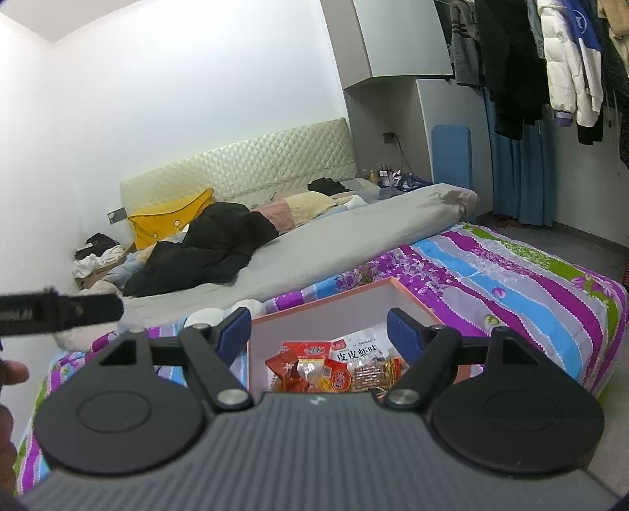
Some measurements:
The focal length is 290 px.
For my depth test, please say which of the quilted headboard seen at (242, 165) and pixel (394, 302) is the farther object. Use a full sentence. Of the quilted headboard seen at (242, 165) and pixel (394, 302), the more remote from the camera is the quilted headboard seen at (242, 165).
Which has the larger depth value, pixel (490, 222) or the white packet seen at (361, 348)? Use a full sentence. Measured from the camera, the farther of pixel (490, 222) and the white packet seen at (361, 348) is pixel (490, 222).
Relative to the camera, is pixel (249, 470) nearer than pixel (541, 237)? yes
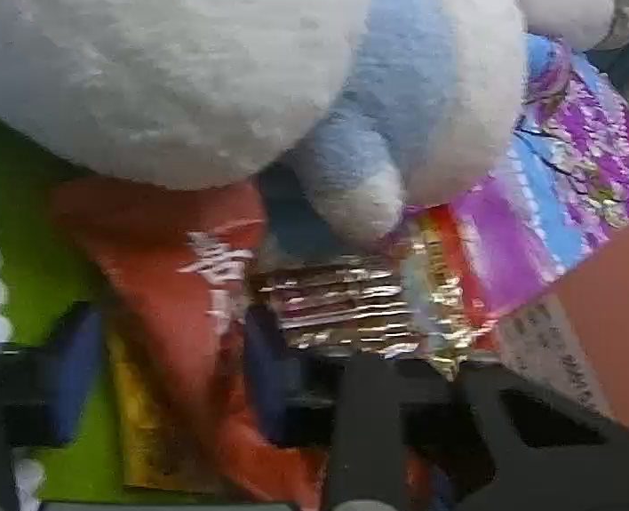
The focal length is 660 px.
For my depth test, please say which of pixel (145, 3) and the orange-red snack packet seen at (200, 310) is the farther object. Use a full sentence. Of pixel (145, 3) and the orange-red snack packet seen at (200, 310), the more remote from the camera is the orange-red snack packet seen at (200, 310).
Which has the larger depth value, pixel (433, 258) or pixel (67, 334)? Use a full sentence. Measured from the camera, the farther of pixel (433, 258) and pixel (67, 334) is pixel (433, 258).
Relative to the camera, is pixel (369, 307) nearer than pixel (29, 169)? no
